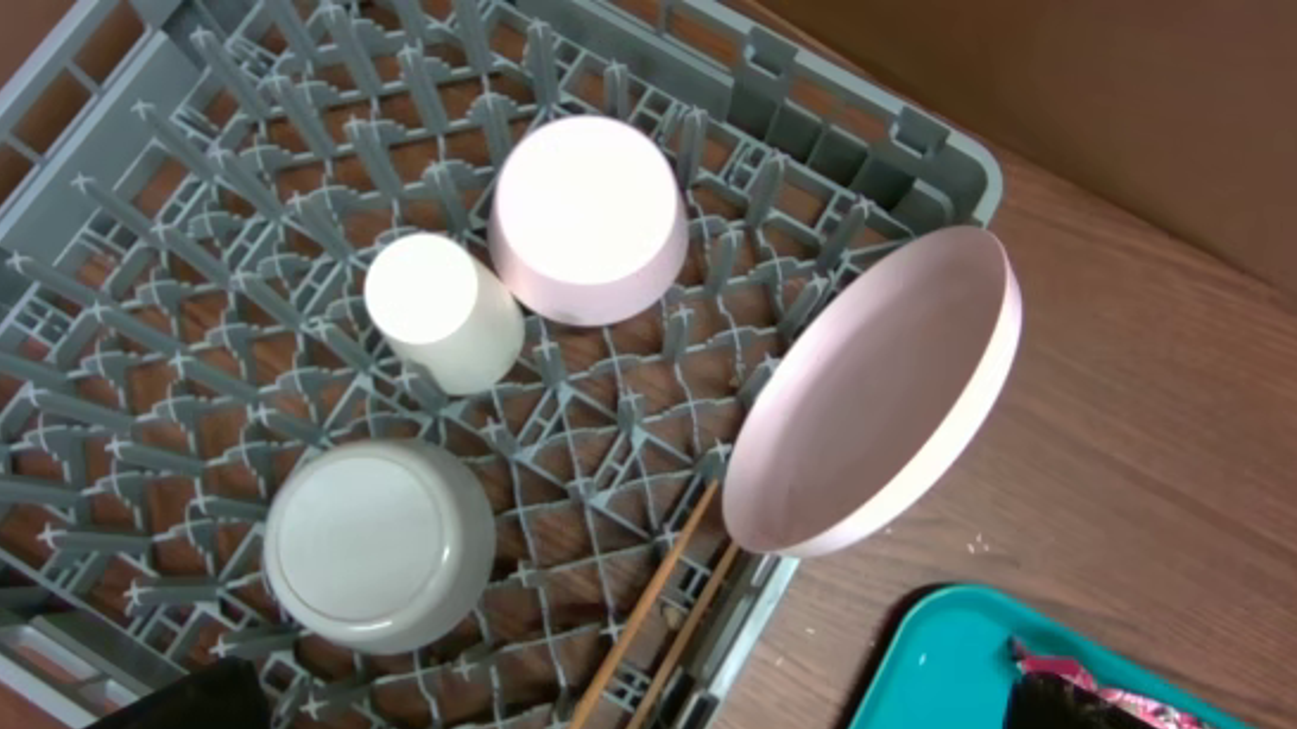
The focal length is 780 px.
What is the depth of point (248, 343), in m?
0.480
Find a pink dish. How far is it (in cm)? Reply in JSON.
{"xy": [877, 400], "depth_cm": 38.8}
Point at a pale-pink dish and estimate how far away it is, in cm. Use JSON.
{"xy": [585, 222], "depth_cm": 41.3}
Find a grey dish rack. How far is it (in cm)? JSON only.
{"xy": [131, 355], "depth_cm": 47.9}
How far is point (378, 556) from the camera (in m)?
0.375
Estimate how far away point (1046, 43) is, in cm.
44.3
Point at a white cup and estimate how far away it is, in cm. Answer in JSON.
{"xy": [381, 518], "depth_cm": 37.8}
